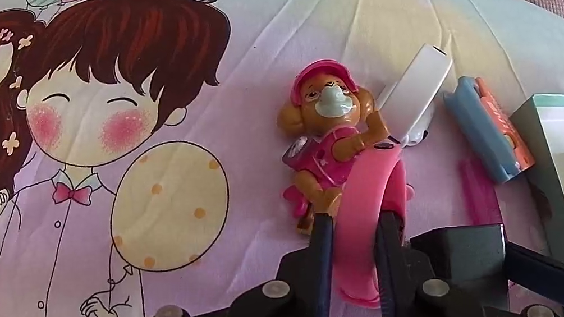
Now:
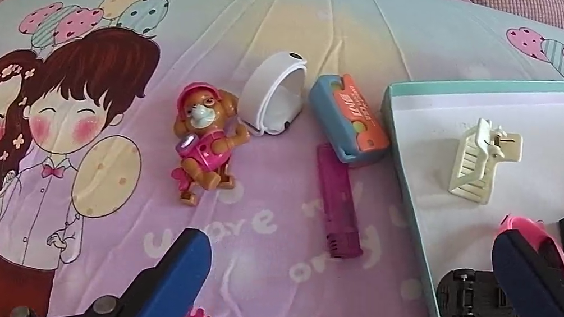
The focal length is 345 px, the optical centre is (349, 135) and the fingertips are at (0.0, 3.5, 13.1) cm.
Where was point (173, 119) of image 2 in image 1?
[273, 118]
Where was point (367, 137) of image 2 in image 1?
[520, 153]
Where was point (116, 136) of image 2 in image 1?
[179, 142]
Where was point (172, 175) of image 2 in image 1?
[282, 200]
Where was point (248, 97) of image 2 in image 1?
[403, 99]
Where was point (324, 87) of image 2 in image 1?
[471, 91]
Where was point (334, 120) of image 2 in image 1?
[491, 132]
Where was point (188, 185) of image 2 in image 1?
[306, 211]
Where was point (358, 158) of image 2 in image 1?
[514, 177]
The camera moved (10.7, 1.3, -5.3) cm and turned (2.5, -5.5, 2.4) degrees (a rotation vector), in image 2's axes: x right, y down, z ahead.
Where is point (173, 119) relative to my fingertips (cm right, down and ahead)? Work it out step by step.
Same point in image 1: (273, 118)
Lens distortion: too large to triangulate
Estimated depth: about 23.7 cm
Right of the camera: about -13.2 cm
Down from the camera: about -1.2 cm
From the fingertips = (right, down, depth) - fingertips = (-13.2, -1.2, 23.7) - (0.0, 3.5, 13.1) = (-13.2, -4.7, 10.6) cm
Would the fingertips close on that exact spot? no
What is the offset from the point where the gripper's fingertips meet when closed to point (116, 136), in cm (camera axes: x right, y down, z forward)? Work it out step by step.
Same point in image 1: (179, 142)
Lens distortion: too large to triangulate
Estimated depth: about 22.1 cm
Right of the camera: about -17.8 cm
Down from the camera: about 0.1 cm
From the fingertips = (right, down, depth) - fingertips = (-17.8, 0.1, 22.1) - (0.0, 3.5, 13.1) = (-17.8, -3.4, 9.0) cm
Would the fingertips close on that exact spot? no
